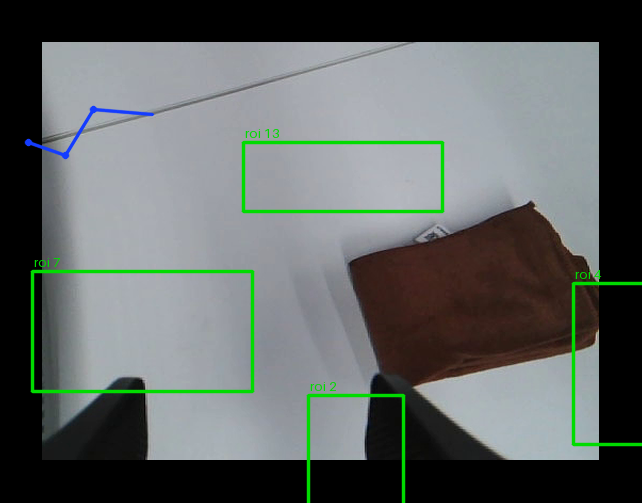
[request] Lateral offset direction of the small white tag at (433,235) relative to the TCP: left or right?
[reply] Going by the photo, right.
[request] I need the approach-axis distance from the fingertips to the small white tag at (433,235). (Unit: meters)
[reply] Still 0.325 m.
